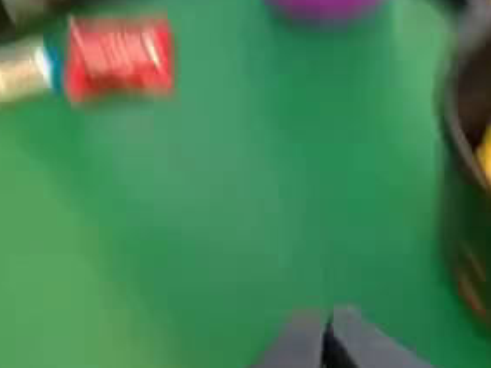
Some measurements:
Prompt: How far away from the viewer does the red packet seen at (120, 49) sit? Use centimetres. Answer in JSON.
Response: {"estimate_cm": 44.7}

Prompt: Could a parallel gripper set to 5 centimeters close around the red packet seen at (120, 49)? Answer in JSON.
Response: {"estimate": false}

